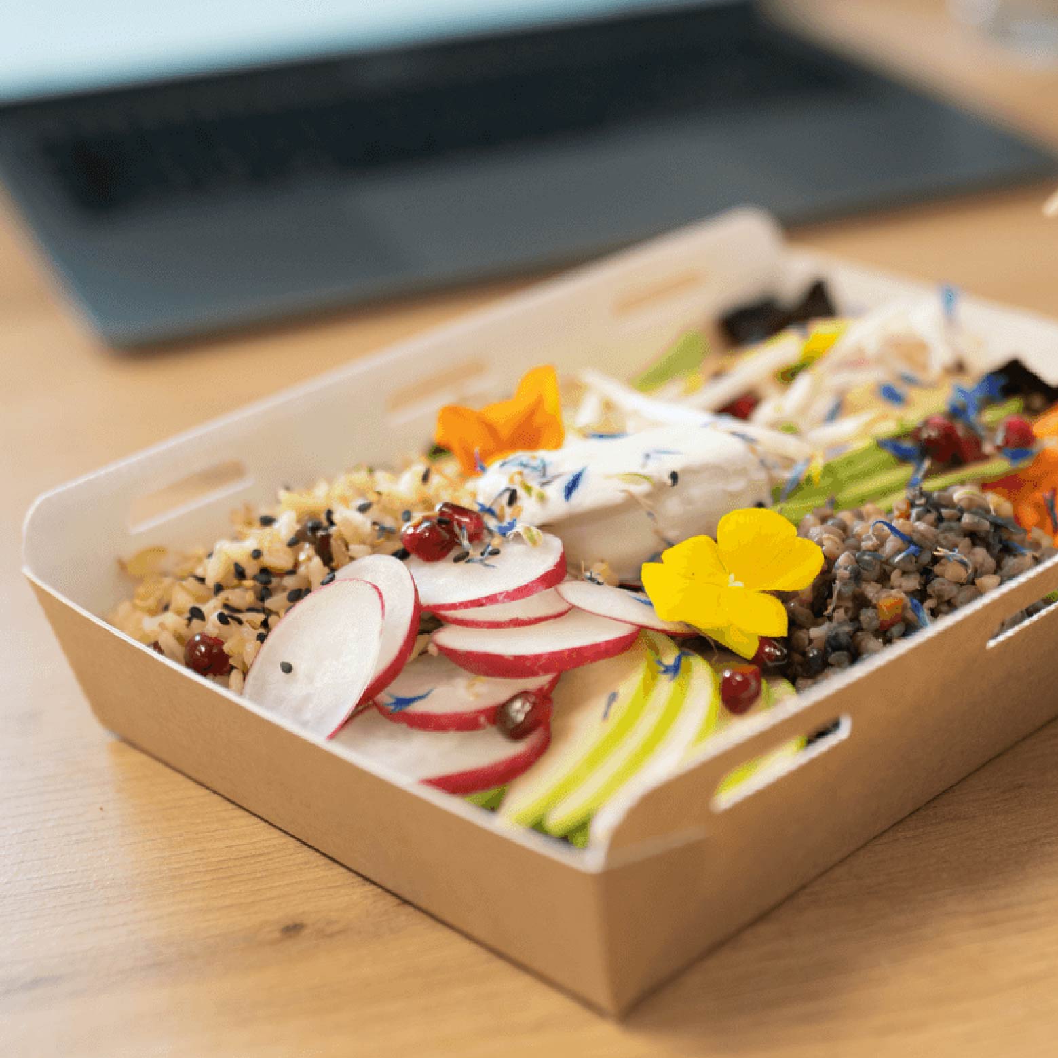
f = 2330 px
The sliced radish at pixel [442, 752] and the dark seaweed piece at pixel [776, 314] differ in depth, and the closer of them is the sliced radish.
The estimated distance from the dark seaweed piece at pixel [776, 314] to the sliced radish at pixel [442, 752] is 0.189 metres.
